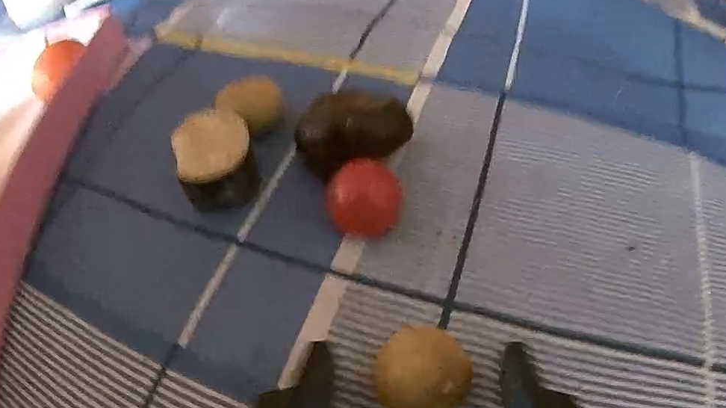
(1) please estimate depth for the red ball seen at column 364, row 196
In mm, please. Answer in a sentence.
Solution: From the viewpoint of this photo, the red ball seen at column 364, row 196 is 145 millimetres away.
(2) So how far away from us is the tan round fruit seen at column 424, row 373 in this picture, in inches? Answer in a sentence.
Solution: Looking through the camera, the tan round fruit seen at column 424, row 373 is about 4.3 inches away.
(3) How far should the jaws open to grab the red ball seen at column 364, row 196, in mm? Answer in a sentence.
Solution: The span of the red ball seen at column 364, row 196 from edge to edge is 25 millimetres.
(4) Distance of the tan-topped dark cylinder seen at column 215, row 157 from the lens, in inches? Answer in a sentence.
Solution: The camera sees the tan-topped dark cylinder seen at column 215, row 157 at a depth of 5.8 inches.
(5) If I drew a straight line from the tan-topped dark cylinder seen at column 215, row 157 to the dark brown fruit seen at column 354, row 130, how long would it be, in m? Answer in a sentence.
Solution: The distance from the tan-topped dark cylinder seen at column 215, row 157 to the dark brown fruit seen at column 354, row 130 is 0.050 metres.
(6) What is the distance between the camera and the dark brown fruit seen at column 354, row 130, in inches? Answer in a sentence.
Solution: The camera sees the dark brown fruit seen at column 354, row 130 at a depth of 6.2 inches.
